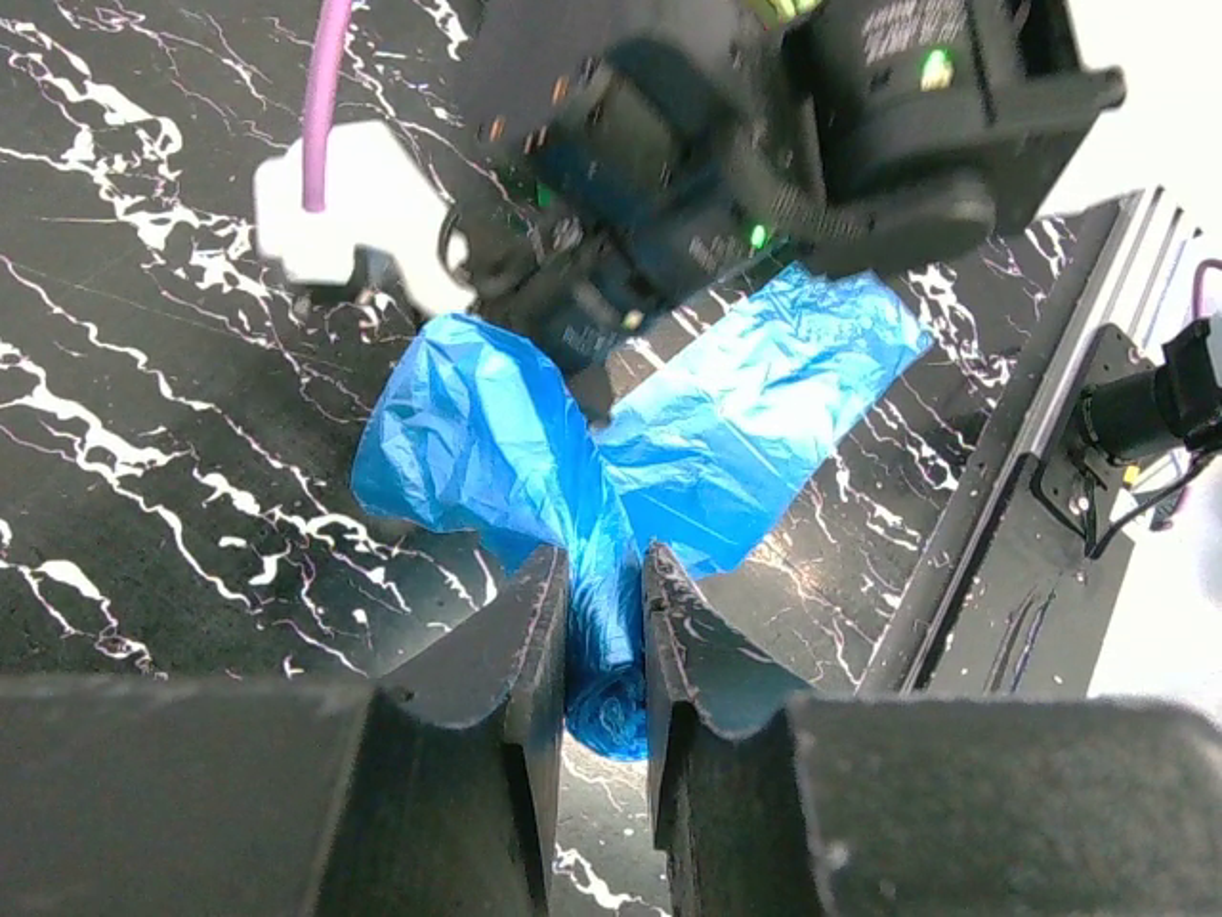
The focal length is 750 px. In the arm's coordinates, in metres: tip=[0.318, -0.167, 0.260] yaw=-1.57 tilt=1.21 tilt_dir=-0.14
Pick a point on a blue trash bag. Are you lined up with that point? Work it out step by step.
Blue trash bag: pixel (478, 440)
Going straight down, the gripper lands at: (604, 562)
Offset right in the image ≈ -0.024 m
Offset up in the image ≈ 0.030 m
Image right, in the arm's axes = (cos(yaw), sin(yaw)) = (cos(-1.57), sin(-1.57)) = (0.001, -1.000)
Image up, in the arm's axes = (-sin(yaw), cos(yaw)) = (1.000, 0.001)
Move = offset right · image right + offset up · image up = -0.024 · (0.001, -1.000) + 0.030 · (1.000, 0.001) = (0.030, 0.024) m
Target = tip + move = (0.318, -0.167) + (0.030, 0.024) = (0.348, -0.143) m
Length of the move = √(0.030² + 0.024²) = 0.038 m
Lined up (within 0.02 m)? 0.038 ≥ 0.02, so no
